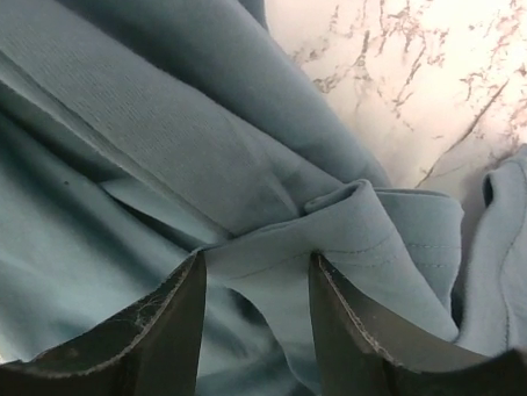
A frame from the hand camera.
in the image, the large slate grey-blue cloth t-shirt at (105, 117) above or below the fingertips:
above
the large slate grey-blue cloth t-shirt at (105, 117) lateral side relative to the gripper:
left
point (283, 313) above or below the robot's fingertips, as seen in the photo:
below
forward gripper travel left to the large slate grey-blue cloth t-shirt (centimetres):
0.7
